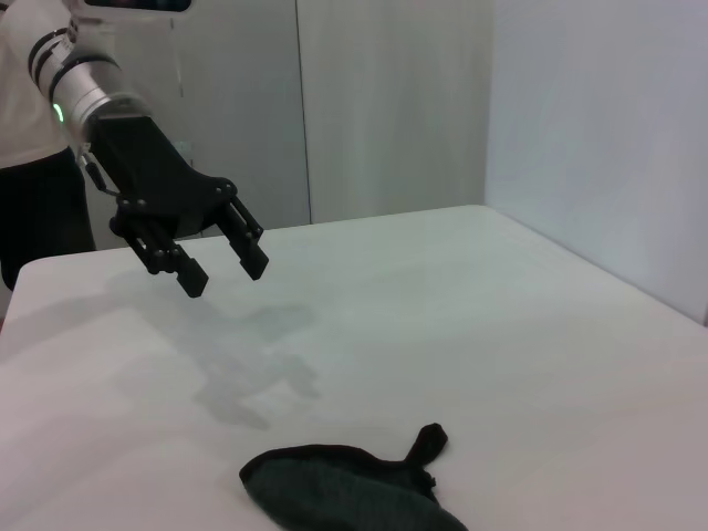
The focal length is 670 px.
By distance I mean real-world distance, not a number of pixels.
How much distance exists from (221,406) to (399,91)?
999 mm

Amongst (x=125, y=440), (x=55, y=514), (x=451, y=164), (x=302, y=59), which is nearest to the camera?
(x=55, y=514)

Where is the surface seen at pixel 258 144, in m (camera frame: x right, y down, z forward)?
(-0.270, -0.322, 1.751)

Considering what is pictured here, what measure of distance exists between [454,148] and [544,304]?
69.1cm

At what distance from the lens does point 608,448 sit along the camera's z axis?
0.443 meters

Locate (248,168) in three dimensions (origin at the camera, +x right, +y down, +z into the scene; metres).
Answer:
(-0.300, -0.262, 1.775)

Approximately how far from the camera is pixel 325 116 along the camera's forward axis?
65.06 inches

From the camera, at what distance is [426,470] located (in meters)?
0.428

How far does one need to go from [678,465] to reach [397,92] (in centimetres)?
107.0

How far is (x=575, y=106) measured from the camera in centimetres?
69.6

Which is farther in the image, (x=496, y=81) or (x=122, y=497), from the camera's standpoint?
(x=496, y=81)

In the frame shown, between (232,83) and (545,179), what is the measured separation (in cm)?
111.7

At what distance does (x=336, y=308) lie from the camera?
0.635m

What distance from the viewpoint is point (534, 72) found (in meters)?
0.754

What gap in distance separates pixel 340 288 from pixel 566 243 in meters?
0.263

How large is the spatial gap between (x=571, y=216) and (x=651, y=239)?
0.115 meters

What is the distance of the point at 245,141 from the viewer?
1743 mm

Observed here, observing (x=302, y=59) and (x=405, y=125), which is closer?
(x=405, y=125)

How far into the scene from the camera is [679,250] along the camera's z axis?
0.597m

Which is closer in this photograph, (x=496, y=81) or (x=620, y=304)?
(x=620, y=304)

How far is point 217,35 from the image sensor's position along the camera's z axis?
64.15 inches

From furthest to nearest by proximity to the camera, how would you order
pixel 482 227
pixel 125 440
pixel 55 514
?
1. pixel 482 227
2. pixel 125 440
3. pixel 55 514

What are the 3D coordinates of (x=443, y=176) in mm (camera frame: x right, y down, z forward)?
(160, -179, 1316)
